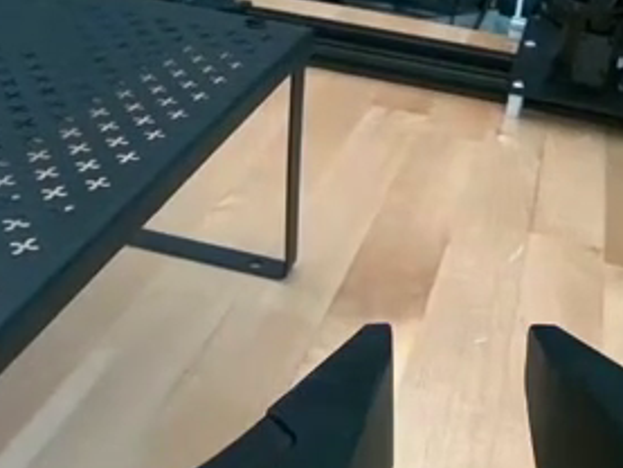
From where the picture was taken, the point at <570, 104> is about 24 in away.
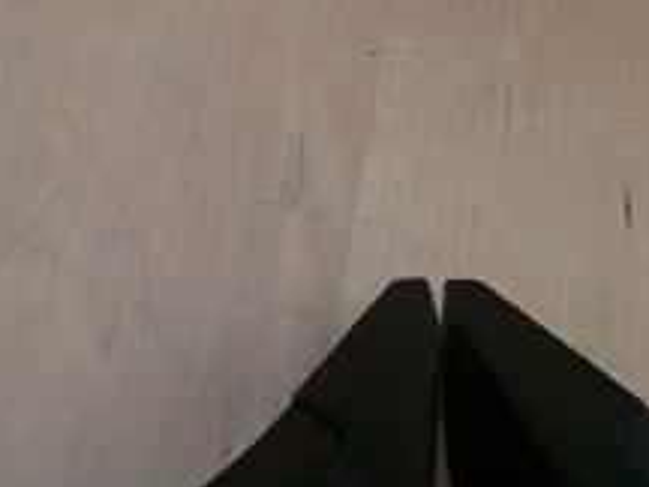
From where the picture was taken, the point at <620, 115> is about 5 in away.
